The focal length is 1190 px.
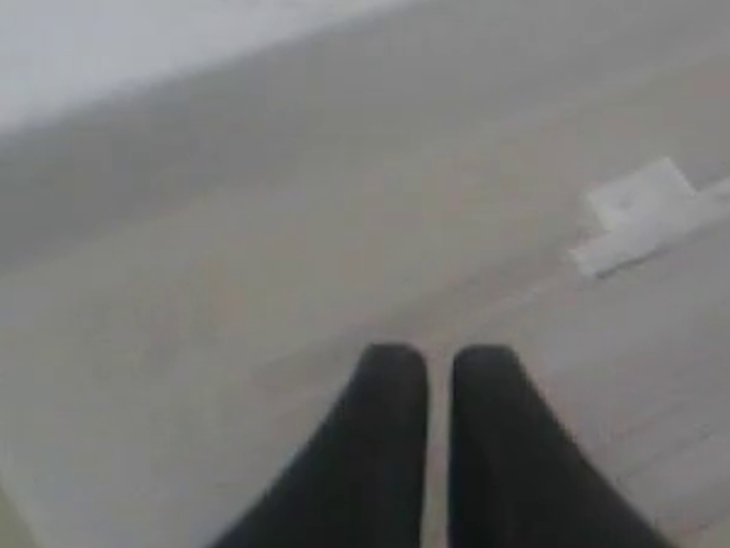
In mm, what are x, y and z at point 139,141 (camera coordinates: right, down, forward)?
(-22, -13, 116)

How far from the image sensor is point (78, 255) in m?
0.125

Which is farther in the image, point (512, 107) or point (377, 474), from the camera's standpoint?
point (512, 107)

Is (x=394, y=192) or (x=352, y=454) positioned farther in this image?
(x=394, y=192)

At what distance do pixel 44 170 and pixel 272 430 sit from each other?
0.076 m

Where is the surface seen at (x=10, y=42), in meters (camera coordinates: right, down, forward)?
(-0.033, -0.021, 0.112)

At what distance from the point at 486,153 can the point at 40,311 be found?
2.23 inches

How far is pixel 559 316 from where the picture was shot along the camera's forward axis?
0.661 feet

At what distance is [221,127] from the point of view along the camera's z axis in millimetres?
119

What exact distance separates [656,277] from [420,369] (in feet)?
0.353

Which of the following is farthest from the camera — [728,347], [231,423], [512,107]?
[728,347]

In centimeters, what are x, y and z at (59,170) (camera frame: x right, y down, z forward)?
(-2.8, -1.0, 11.4)

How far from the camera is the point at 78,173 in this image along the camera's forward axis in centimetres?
11.5

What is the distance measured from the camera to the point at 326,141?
0.422ft

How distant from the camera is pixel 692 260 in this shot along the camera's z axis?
0.208 meters

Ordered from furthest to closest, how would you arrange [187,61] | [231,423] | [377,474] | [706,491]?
[706,491] → [231,423] → [187,61] → [377,474]

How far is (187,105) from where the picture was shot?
0.377 feet

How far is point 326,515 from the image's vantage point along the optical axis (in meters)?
0.083

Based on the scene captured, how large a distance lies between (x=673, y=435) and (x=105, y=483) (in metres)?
0.144

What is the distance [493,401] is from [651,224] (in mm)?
99

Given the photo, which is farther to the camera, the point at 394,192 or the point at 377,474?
the point at 394,192

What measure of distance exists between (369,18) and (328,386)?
0.079m

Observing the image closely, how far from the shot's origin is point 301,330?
0.552 feet
